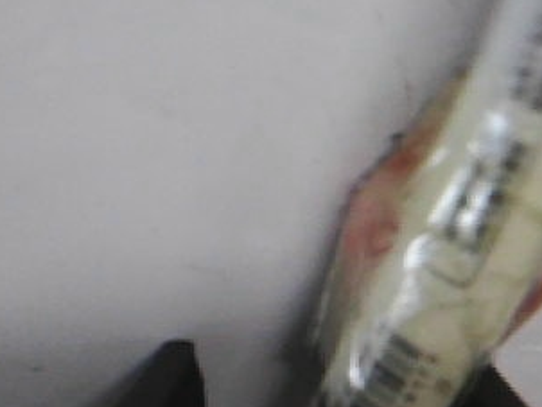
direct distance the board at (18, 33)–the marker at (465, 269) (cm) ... 5
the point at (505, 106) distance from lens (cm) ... 8
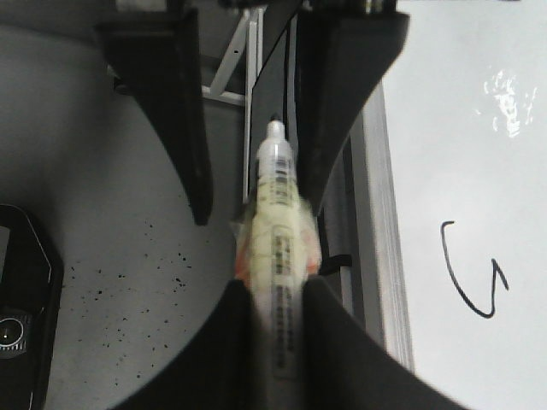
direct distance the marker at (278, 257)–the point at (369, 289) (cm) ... 23
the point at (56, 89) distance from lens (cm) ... 108
